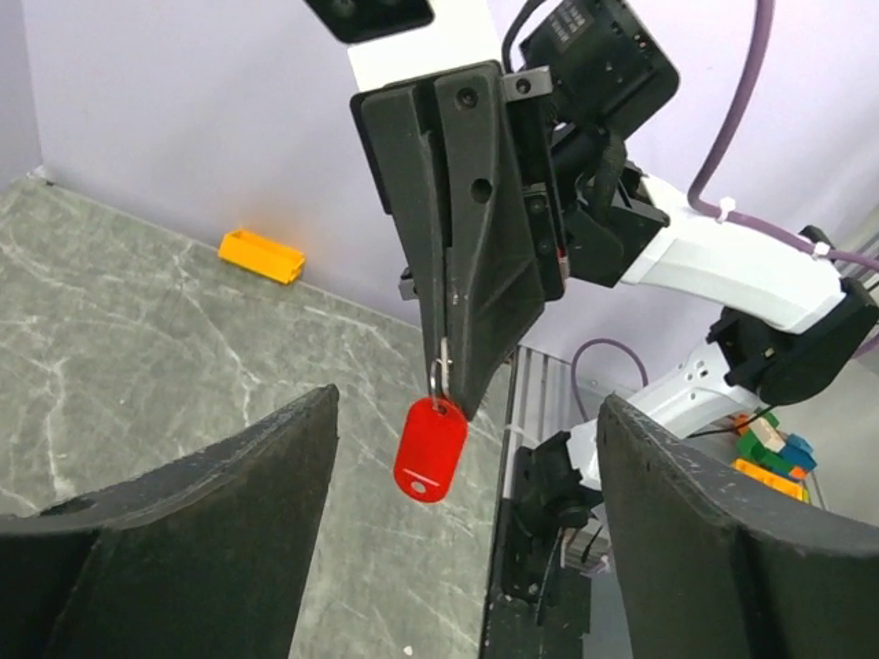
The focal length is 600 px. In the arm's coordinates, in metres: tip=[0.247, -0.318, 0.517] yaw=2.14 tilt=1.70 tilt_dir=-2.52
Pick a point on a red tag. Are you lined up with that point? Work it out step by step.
Red tag: at (433, 431)
Spot straight below the gripper: below the picture
Error right in the picture ≈ 0.005 m
Error up in the picture ≈ 0.028 m
Picture right, in the arm's axes = (cos(yaw), sin(yaw)) = (cos(2.14), sin(2.14)) = (-0.539, 0.842)
Picture up, in the arm's axes = (-sin(yaw), cos(yaw)) = (-0.842, -0.539)
Move = error right × picture right + error up × picture up = 0.005 × (-0.539, 0.842) + 0.028 × (-0.842, -0.539) = (-0.026, -0.011) m
New position = tip + move = (0.247, -0.318) + (-0.026, -0.011) = (0.221, -0.329) m
Length of the move = √((-0.026)² + (-0.011)²) = 0.028 m
Lined up (within 0.02 m)? 0.028 ≥ 0.02, so no
